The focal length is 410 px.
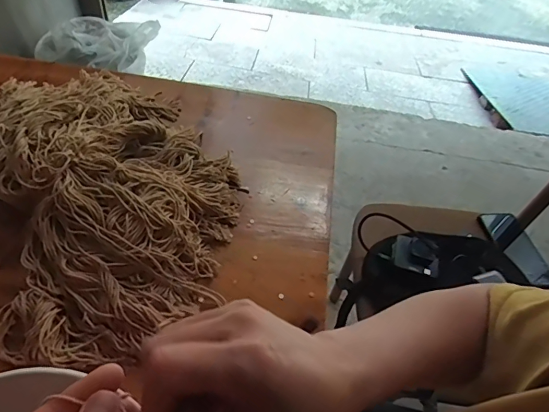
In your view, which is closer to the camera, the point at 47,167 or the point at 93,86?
the point at 47,167

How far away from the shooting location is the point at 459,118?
5.851 ft

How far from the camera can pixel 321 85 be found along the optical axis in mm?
2017

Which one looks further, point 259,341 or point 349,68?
point 349,68

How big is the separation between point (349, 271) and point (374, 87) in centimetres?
150.7

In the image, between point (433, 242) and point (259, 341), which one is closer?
point (259, 341)

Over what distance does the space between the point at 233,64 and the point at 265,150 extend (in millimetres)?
1619

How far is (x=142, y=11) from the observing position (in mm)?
2408

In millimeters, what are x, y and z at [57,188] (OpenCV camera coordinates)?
(-204, -17, 373)

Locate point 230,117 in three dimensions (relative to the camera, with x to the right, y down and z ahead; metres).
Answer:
(-0.061, -0.120, 0.555)

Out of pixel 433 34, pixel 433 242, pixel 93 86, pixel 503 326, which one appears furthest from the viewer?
pixel 433 34

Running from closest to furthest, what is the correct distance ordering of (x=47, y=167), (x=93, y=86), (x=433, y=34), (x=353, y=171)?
(x=47, y=167) < (x=93, y=86) < (x=353, y=171) < (x=433, y=34)

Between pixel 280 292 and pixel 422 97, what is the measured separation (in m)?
1.831

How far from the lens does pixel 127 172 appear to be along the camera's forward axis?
399mm

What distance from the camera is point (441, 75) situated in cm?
215.6

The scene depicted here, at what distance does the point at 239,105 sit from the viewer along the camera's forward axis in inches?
22.29

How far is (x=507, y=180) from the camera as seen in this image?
4.908ft

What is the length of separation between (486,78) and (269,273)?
2.089 meters

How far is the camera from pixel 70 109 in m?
0.442

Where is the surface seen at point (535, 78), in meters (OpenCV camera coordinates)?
(1.246, -0.617, 2.076)

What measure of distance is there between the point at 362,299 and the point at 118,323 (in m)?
0.498

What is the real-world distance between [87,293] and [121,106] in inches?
10.08

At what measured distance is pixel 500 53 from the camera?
2241 mm
